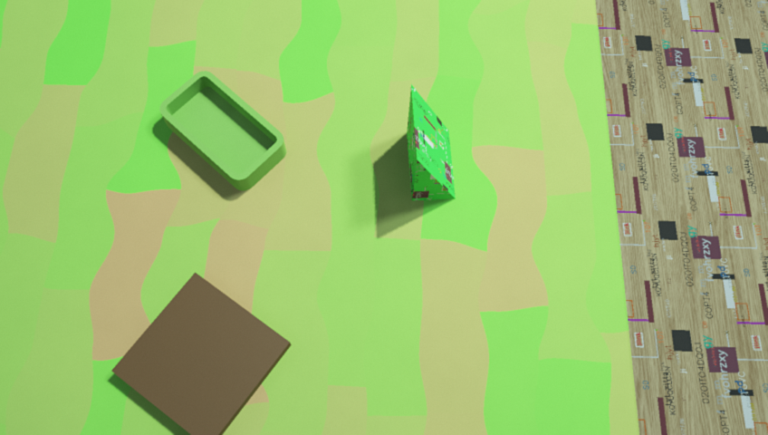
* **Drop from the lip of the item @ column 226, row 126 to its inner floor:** 1.3 cm
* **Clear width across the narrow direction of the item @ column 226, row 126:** 3.5 cm
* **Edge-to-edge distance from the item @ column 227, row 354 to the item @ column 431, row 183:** 12.0 cm
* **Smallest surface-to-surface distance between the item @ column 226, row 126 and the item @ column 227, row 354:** 6.2 cm
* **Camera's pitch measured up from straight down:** 22°
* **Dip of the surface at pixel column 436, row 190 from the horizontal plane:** 90°
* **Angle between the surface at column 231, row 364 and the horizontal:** 0°
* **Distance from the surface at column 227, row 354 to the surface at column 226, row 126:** 15.4 cm
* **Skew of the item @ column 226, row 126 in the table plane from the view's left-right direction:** 42°
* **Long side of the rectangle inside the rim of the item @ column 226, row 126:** 7.2 cm
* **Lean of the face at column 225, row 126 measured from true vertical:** 90°
